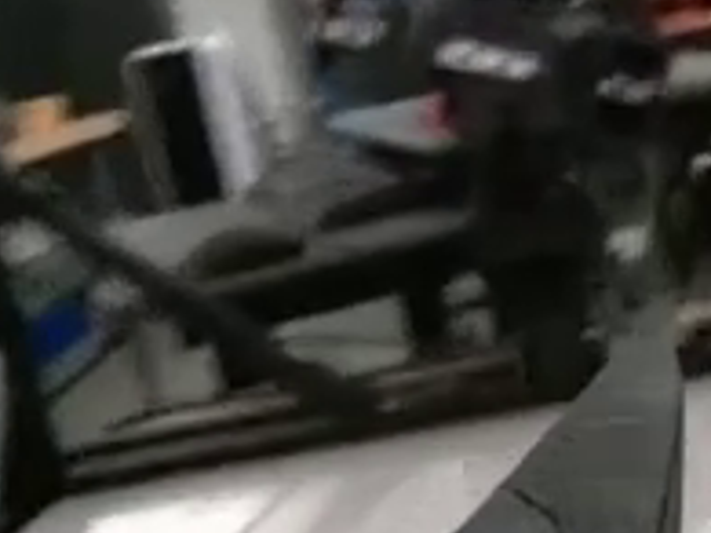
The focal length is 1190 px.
When pixel (548, 344) and pixel (1, 52) are compared by distance to the camera, the closer is pixel (548, 344).
The distance between the lens and pixel (599, 213) is 74cm.
As for pixel (581, 516) and pixel (82, 443), the farther away is pixel (82, 443).
